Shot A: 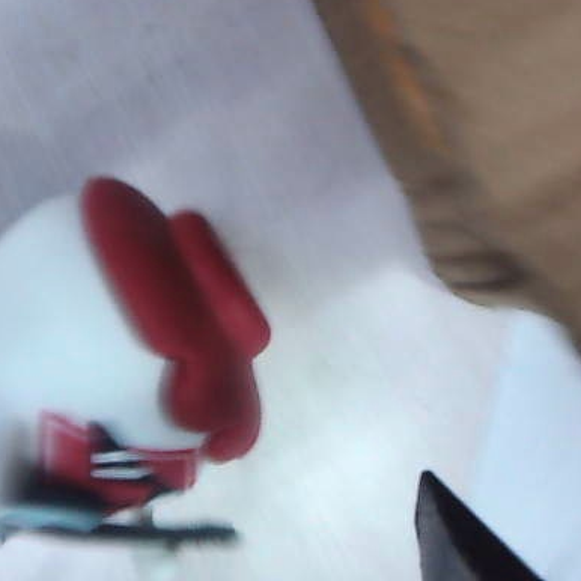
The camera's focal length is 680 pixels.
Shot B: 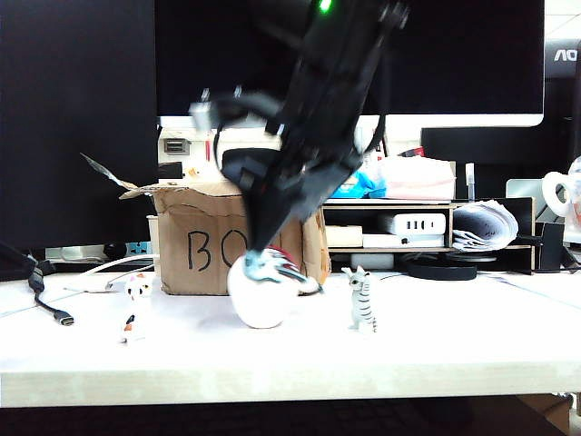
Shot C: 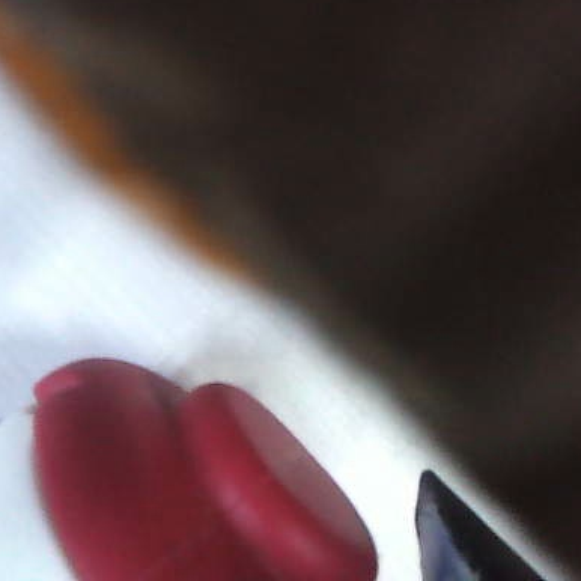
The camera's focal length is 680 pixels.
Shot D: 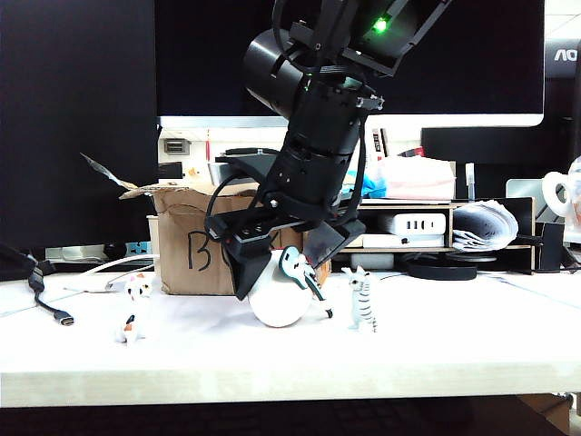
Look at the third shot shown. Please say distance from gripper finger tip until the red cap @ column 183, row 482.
7 mm
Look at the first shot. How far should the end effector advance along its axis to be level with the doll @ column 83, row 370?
23 mm
